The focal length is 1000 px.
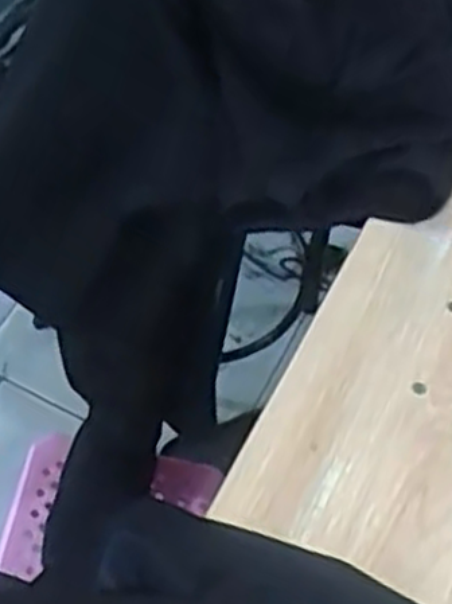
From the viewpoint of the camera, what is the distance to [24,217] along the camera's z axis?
77.6cm

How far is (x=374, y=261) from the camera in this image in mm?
634

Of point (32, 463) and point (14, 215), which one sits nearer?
point (14, 215)

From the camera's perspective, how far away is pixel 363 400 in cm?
57.8

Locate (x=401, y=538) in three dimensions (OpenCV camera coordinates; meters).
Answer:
(0.092, 0.125, 0.535)

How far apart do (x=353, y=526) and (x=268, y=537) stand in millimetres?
50

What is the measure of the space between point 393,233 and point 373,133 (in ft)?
0.21

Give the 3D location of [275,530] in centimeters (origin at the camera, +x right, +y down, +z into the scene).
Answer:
(2.5, 11.7, 51.4)

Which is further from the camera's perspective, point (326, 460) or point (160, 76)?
point (160, 76)

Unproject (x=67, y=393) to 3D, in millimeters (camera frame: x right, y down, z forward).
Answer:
(-229, 133, 1437)

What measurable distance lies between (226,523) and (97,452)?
0.53 m

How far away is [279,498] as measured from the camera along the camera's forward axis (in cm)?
53.1

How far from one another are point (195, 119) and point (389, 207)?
142 millimetres

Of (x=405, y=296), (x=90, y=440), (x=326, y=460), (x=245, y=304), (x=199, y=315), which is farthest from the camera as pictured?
(x=245, y=304)

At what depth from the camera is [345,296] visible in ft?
2.01

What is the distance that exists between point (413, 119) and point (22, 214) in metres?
0.31

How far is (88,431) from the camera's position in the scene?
3.390ft

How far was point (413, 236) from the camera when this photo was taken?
655 mm

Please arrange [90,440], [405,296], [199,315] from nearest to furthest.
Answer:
[405,296], [199,315], [90,440]

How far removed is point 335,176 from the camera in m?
0.66

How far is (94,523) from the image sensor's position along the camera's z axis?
3.402ft

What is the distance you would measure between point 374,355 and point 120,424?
17.53 inches

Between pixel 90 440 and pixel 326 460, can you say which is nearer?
pixel 326 460
